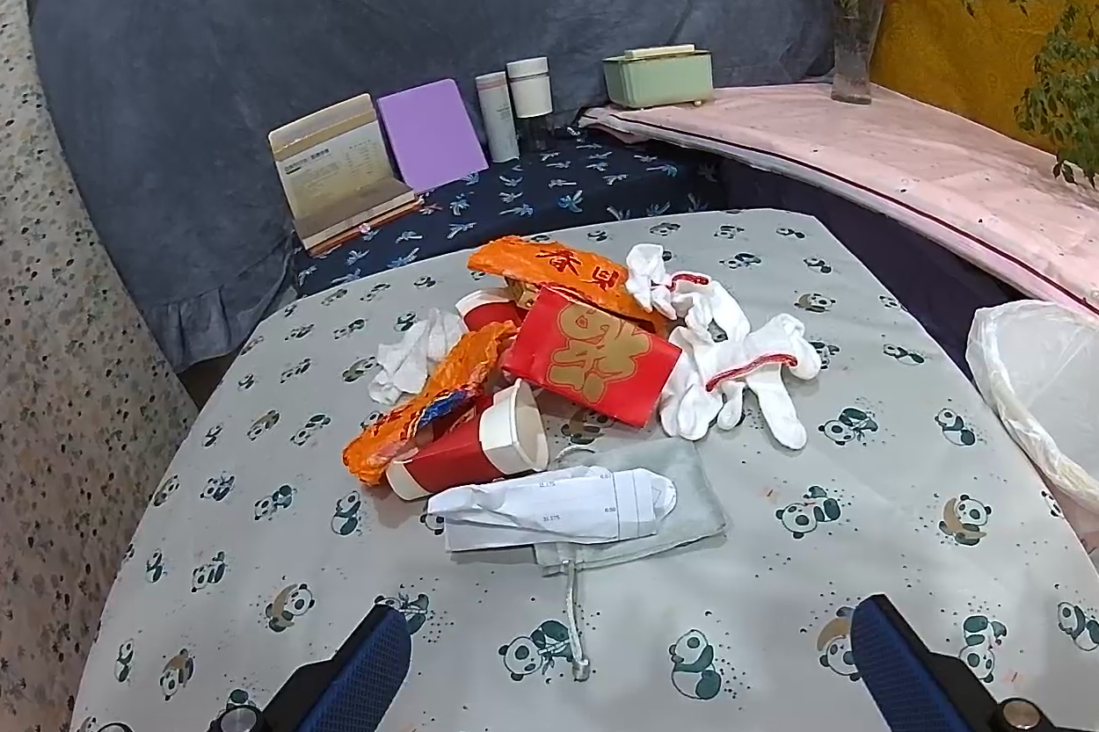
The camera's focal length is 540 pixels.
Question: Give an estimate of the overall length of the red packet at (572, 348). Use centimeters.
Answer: 8.8 cm

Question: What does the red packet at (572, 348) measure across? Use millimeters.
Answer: 54 mm

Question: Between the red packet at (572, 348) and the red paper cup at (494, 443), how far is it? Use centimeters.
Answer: 7.6 cm

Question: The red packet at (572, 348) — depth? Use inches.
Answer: 12.0 in

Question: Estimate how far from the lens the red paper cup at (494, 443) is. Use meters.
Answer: 0.264 m

